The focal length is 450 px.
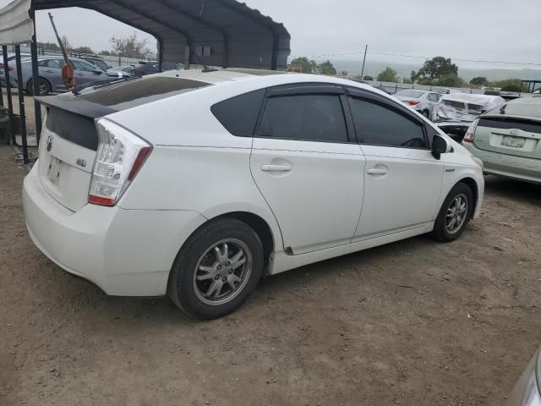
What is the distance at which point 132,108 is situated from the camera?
8.50ft

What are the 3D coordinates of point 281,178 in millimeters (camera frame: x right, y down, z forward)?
(75, -165, 3000)

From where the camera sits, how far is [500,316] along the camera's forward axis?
339 centimetres

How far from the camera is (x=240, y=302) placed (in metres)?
3.07

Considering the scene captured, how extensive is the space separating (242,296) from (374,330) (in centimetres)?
92

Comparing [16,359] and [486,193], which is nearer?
[16,359]

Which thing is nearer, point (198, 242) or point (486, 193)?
point (198, 242)

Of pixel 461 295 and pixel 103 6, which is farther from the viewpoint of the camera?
pixel 103 6

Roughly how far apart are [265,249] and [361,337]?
86 centimetres

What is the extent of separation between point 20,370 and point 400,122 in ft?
10.8

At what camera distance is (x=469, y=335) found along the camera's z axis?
3094 millimetres

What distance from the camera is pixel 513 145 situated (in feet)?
21.1

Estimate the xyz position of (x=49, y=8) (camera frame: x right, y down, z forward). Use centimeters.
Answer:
(-311, -274, 639)

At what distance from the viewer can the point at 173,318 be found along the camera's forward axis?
2969 mm

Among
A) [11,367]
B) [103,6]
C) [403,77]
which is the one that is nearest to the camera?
[11,367]

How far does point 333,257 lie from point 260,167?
4.03 feet

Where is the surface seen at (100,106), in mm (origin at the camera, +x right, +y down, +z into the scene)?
(-1024, -577, 2732)

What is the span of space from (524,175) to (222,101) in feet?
17.1

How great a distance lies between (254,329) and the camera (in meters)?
2.94

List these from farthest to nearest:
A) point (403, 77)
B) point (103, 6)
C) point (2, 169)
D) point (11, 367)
point (403, 77) > point (103, 6) > point (2, 169) > point (11, 367)

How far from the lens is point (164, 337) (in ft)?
9.08

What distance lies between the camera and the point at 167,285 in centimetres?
273

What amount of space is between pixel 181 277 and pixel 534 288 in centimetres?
306
